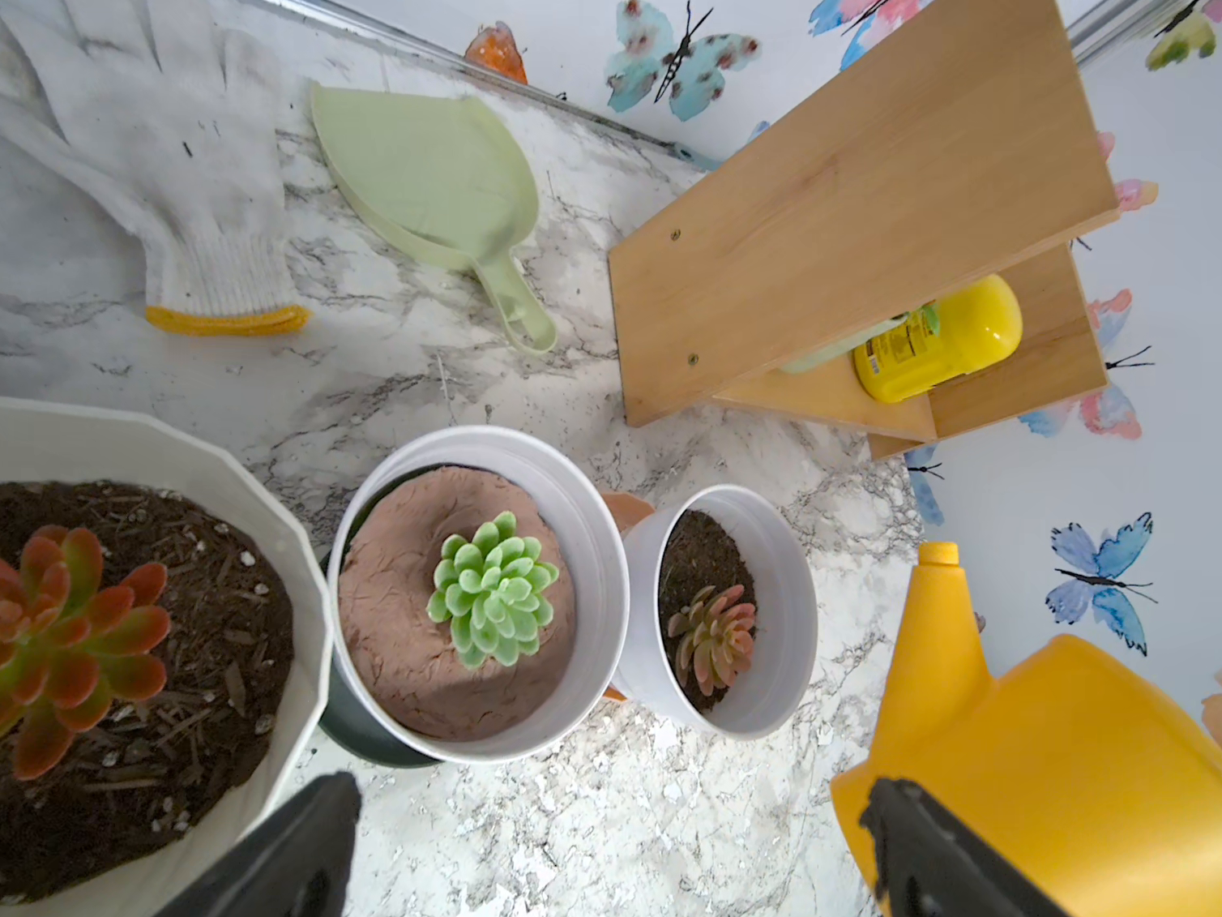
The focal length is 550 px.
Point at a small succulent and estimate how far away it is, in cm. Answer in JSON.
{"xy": [711, 634], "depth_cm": 30.7}
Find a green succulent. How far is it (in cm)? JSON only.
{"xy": [493, 589], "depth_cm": 23.0}
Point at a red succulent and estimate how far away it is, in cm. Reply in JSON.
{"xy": [14, 642], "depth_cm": 14.9}
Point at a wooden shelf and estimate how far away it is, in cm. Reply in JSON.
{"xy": [861, 192], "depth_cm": 32.2}
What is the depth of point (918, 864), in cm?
7.6
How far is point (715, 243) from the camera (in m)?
0.393
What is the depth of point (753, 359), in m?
0.367
